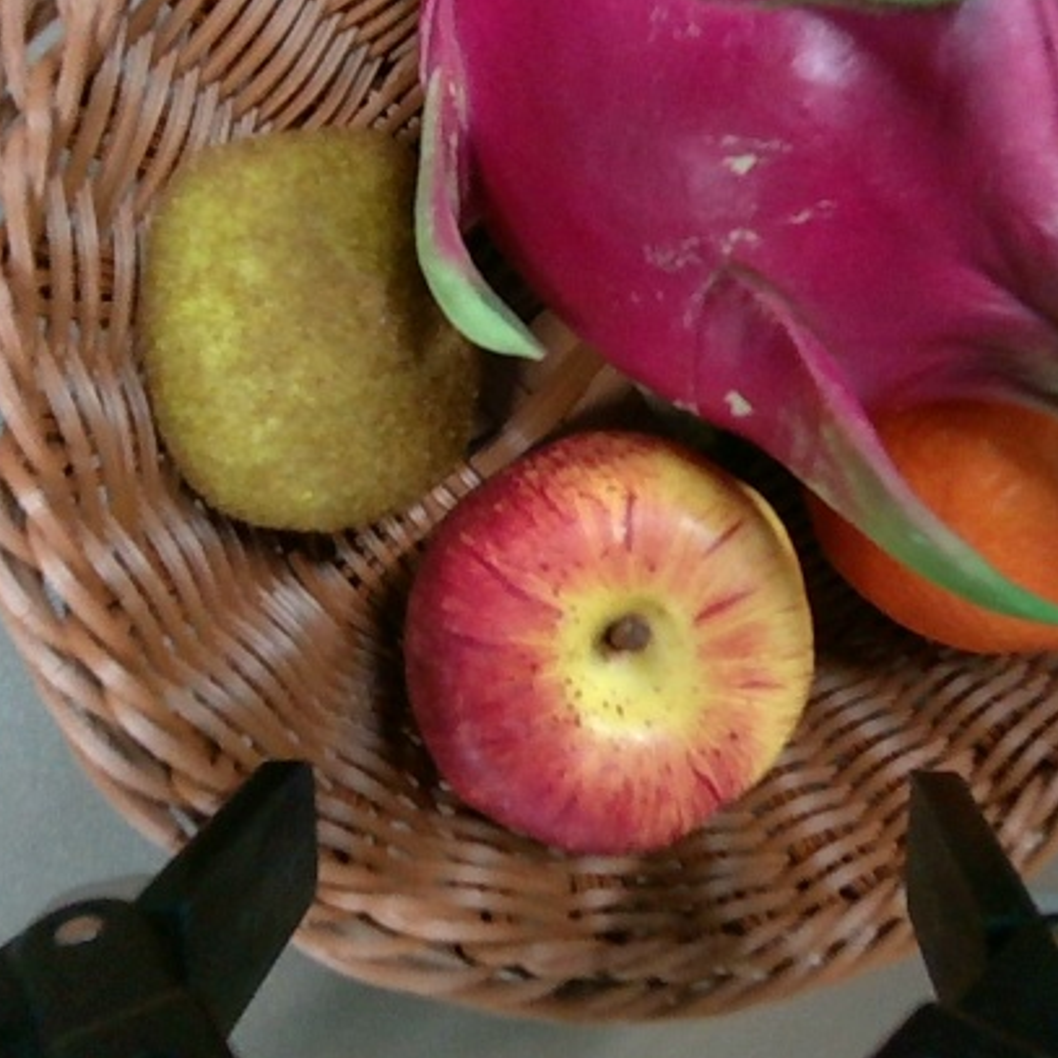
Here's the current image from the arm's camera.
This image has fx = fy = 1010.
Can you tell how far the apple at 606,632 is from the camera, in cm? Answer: approx. 16.1 centimetres
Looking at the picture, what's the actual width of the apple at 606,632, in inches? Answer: approx. 2.7 inches
